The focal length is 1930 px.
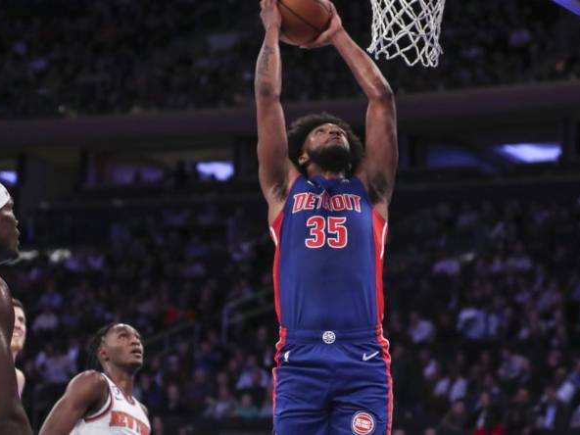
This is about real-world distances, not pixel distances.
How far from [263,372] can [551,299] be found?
413cm

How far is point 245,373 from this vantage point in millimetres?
26565

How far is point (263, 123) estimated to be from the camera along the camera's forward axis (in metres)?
8.05

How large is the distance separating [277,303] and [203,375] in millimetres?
19289

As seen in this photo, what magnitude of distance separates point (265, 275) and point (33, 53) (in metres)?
16.5

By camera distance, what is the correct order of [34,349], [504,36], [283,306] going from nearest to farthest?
[283,306]
[34,349]
[504,36]

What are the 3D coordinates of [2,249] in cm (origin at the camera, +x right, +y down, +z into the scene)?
(-92, 10, 620)

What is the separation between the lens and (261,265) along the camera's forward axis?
35810 millimetres

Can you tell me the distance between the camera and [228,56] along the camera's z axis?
4402 cm

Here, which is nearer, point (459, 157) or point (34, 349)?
point (34, 349)

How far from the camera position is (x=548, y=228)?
32.0 metres

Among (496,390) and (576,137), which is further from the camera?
(576,137)

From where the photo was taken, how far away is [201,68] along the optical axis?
4422 centimetres

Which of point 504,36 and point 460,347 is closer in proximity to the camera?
point 460,347

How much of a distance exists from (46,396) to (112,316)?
586 cm

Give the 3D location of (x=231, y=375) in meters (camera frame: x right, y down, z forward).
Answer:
(-0.81, 2.21, 26.93)

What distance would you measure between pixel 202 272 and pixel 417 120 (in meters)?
6.86

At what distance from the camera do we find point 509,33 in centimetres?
3995

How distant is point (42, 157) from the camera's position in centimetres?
5052

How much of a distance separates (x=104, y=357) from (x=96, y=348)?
17 centimetres

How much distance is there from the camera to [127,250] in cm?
3976

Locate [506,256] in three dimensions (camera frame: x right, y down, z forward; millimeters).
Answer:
(3420, 613, 30507)

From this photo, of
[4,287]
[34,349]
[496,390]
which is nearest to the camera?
[4,287]
